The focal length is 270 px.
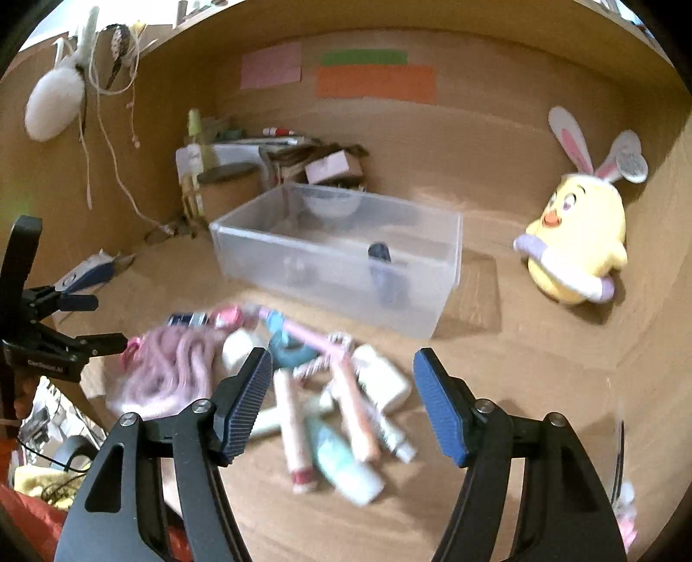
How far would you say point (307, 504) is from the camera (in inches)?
5.09

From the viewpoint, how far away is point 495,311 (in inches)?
10.83

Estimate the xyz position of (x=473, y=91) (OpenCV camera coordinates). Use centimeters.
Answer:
(19.9, -29.4, 28.3)

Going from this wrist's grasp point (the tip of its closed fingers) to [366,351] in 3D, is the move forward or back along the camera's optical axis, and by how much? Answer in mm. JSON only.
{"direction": "forward", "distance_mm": 74}

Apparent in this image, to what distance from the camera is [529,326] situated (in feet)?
0.827

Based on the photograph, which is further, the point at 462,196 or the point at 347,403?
the point at 462,196

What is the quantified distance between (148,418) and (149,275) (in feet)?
0.893

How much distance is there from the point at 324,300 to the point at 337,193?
170 millimetres

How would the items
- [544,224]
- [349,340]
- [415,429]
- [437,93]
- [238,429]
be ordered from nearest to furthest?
[238,429]
[415,429]
[349,340]
[544,224]
[437,93]

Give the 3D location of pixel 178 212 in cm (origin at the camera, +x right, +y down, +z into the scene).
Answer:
(-35.1, -16.3, 48.7)

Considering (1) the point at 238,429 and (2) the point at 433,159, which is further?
(2) the point at 433,159

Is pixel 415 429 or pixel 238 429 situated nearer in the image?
pixel 238 429

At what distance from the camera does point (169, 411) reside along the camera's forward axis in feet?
0.463

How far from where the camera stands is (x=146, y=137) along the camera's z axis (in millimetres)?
345

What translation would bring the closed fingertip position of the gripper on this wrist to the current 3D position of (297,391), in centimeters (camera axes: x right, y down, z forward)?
(-3.1, 3.6, 4.6)

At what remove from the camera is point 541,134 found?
0.268 m

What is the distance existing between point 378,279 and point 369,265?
14 mm

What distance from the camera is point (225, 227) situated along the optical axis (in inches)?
11.24

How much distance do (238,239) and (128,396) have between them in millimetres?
188

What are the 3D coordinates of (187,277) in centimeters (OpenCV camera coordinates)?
(-21.0, -1.3, 32.3)

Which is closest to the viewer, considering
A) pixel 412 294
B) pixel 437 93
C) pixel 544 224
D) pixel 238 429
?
pixel 238 429

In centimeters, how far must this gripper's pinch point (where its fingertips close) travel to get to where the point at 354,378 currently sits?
6.9

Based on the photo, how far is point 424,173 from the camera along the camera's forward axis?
0.398 m

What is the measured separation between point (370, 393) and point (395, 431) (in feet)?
0.112

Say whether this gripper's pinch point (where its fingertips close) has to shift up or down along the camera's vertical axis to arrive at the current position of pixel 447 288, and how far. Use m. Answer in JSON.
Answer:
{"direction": "up", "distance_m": 0.035}

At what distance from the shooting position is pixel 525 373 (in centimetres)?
20.4

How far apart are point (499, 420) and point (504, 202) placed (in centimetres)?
41.4
